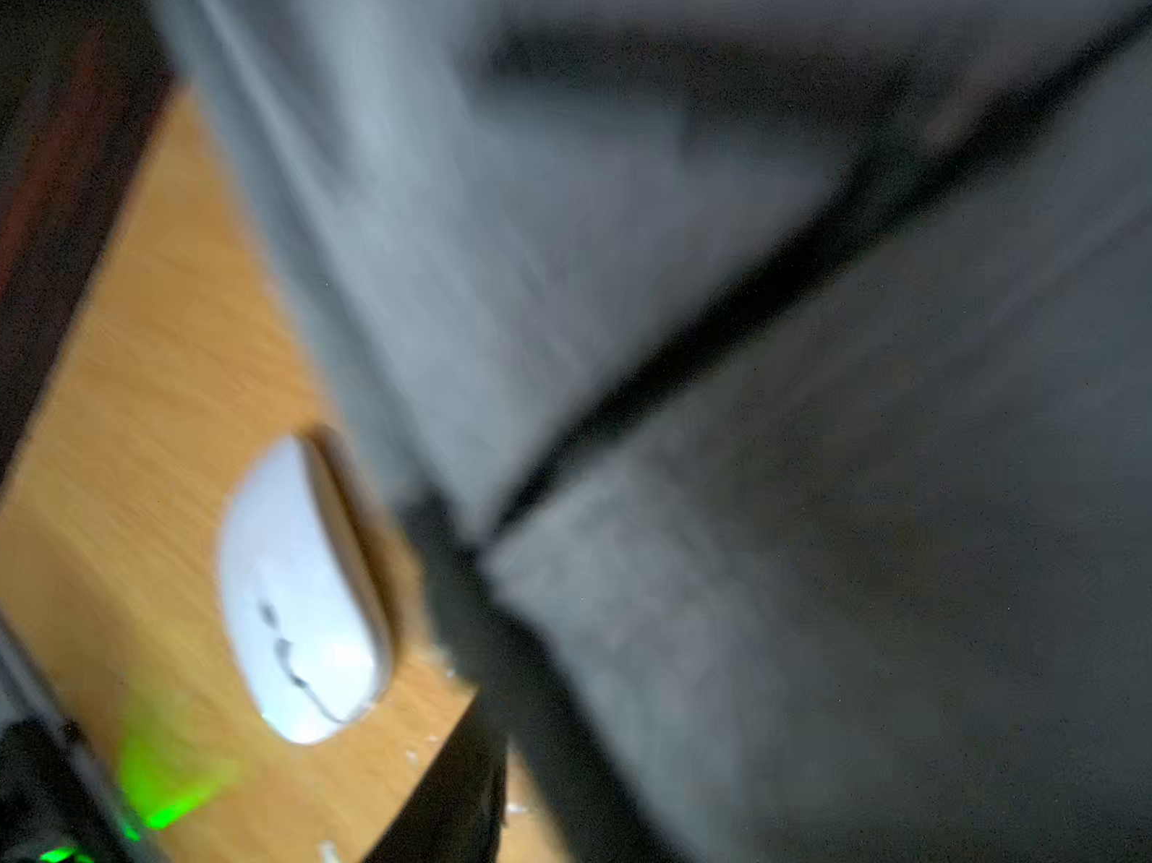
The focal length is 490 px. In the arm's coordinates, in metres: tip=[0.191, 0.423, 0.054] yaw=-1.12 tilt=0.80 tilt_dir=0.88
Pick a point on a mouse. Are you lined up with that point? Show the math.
Mouse: pixel (304, 596)
Going straight down, the gripper lands at: (662, 658)
Offset right in the picture ≈ -0.123 m
Offset up in the picture ≈ 0.013 m
Picture right, in the arm's axes = (cos(yaw), sin(yaw)) = (cos(-1.12), sin(-1.12)) = (0.436, -0.900)
Picture up, in the arm's axes = (-sin(yaw), cos(yaw)) = (0.900, 0.436)
Move = offset right · picture right + offset up · picture up = -0.123 · (0.436, -0.900) + 0.013 · (0.900, 0.436) = (-0.042, 0.116) m
Goal = tip + move = (0.191, 0.423) + (-0.042, 0.116) = (0.149, 0.539) m
Distance to move = √((-0.042)² + 0.116²) = 0.123 m
Lined up (within 0.02 m)? 0.123 ≥ 0.02, so no
